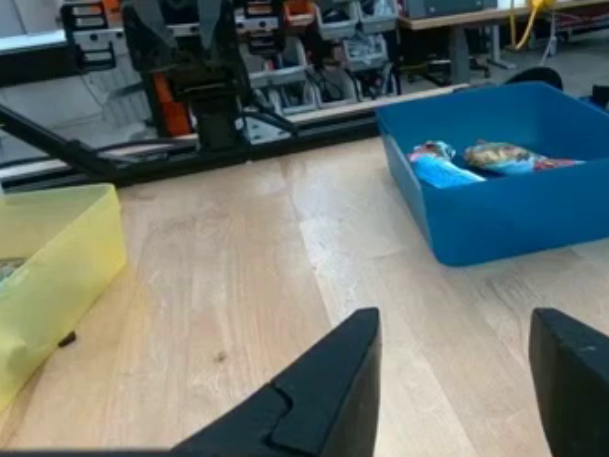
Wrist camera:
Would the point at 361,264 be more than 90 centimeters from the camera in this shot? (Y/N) N.
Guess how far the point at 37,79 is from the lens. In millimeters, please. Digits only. 3749
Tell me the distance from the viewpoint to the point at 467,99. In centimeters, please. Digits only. 62.1
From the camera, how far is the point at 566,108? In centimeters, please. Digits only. 55.0
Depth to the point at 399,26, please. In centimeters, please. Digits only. 214.6
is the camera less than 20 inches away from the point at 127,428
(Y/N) Y.
